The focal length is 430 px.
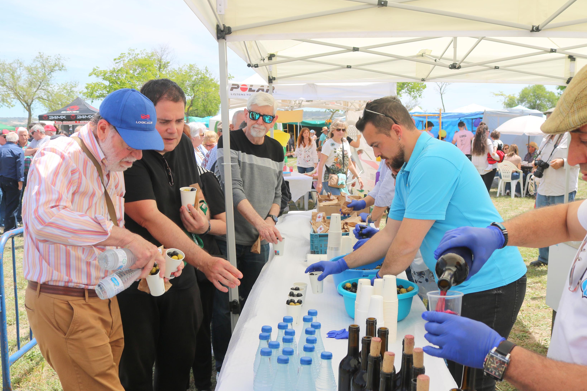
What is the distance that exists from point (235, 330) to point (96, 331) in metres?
0.63

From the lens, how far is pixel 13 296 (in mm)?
5768

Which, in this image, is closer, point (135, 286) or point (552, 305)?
point (135, 286)

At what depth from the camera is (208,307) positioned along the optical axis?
11.0ft

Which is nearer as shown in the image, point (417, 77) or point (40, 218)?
point (40, 218)

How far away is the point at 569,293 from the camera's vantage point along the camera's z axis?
1219mm

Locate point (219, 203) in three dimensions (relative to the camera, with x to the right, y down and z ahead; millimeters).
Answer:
(-529, 60, 3096)

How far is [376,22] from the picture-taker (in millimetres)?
3269

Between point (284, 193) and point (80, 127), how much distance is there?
2.30m

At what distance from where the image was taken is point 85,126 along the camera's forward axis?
1.89 m

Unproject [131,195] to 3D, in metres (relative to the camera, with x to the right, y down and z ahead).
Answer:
(-0.82, 0.00, 2.17)

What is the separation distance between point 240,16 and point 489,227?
2360 mm

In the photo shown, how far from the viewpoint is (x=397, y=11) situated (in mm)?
3275

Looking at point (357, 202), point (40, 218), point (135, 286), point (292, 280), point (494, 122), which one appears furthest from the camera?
point (494, 122)

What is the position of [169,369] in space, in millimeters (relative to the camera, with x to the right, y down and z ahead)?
(-731, 1025, 2512)

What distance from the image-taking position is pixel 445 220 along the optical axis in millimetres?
2119

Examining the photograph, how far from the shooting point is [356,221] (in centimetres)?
390

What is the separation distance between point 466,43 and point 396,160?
14.5 ft

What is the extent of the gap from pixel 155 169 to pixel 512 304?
1973 millimetres

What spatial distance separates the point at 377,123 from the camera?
2.31 meters

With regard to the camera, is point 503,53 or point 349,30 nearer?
point 349,30

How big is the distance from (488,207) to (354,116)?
9.91m

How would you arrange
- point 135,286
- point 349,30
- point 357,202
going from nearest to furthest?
1. point 135,286
2. point 349,30
3. point 357,202
